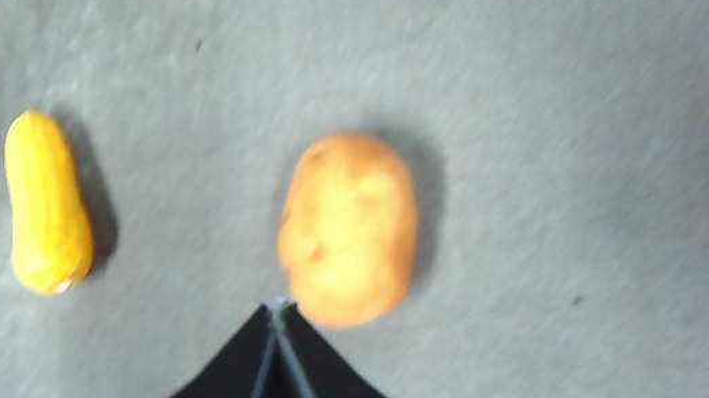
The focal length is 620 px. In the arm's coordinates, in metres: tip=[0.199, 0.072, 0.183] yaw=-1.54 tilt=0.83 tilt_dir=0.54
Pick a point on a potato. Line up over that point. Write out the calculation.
Potato: pixel (349, 229)
Where the gripper would land: (457, 369)
Offset right in the picture ≈ -0.029 m
Offset up in the picture ≈ 0.055 m
Picture right, in the arm's axes = (cos(yaw), sin(yaw)) = (cos(-1.54), sin(-1.54)) = (0.031, -1.000)
Picture up, in the arm's axes = (-sin(yaw), cos(yaw)) = (1.000, 0.031)
Move = offset right * picture right + offset up * picture up = -0.029 * (0.031, -1.000) + 0.055 * (1.000, 0.031) = (0.054, 0.031) m
Goal = tip + move = (0.199, 0.072) + (0.054, 0.031) = (0.253, 0.103) m
Length of the move = sqrt(0.054^2 + 0.031^2) = 0.062 m
Already lined up (within 0.02 m)? 0.062 >= 0.02, so no
